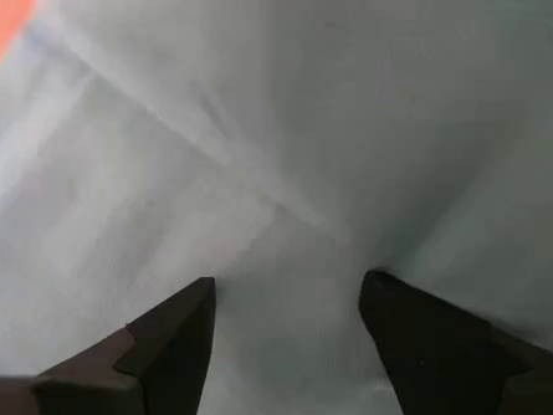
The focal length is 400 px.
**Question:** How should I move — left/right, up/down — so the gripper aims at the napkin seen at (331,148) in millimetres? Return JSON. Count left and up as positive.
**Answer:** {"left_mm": -9, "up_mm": 39}

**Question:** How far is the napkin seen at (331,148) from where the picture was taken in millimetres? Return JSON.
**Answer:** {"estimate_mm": 104}

